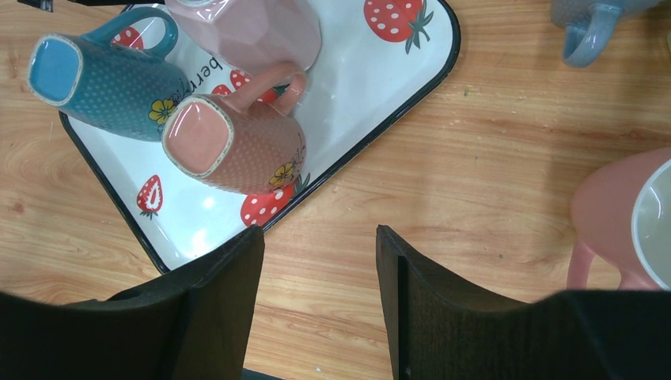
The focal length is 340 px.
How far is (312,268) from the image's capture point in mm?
315

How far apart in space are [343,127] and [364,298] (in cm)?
15.2

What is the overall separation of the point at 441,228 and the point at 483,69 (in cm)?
13.4

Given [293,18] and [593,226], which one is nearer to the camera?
[593,226]

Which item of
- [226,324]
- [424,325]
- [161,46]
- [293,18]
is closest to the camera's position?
[424,325]

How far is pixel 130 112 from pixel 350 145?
0.187 m

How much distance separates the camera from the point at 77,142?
1.177ft

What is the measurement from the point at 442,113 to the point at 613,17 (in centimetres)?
11.9

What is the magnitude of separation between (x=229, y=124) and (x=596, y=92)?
270 mm

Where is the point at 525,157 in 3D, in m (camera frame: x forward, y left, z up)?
(0.268, -0.154, 0.024)

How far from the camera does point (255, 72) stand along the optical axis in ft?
0.864

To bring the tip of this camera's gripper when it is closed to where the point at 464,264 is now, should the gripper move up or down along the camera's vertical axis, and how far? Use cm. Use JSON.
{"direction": "down", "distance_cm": 4.4}

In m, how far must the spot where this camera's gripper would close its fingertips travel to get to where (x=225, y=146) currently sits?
0.101

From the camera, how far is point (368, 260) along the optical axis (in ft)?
0.990

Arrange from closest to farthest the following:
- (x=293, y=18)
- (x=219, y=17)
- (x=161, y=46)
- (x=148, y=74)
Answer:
(x=219, y=17), (x=293, y=18), (x=148, y=74), (x=161, y=46)

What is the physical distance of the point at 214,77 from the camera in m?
0.332

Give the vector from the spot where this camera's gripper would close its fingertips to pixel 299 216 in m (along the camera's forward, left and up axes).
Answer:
(0.167, 0.025, -0.007)

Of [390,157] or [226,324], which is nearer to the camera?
[226,324]

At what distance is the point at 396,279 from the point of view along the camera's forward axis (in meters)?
0.100

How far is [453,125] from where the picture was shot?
0.923 feet

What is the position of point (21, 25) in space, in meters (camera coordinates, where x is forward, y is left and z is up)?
(0.396, 0.364, 0.190)

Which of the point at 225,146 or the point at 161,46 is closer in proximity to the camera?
the point at 225,146

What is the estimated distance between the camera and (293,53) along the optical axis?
264mm

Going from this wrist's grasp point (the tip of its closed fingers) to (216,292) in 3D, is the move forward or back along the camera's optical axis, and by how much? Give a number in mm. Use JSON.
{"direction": "back", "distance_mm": 61}

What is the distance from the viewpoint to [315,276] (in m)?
0.314

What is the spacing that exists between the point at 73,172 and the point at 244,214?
8.72 inches

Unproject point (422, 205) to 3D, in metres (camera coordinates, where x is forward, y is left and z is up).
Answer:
(0.289, -0.077, -0.015)
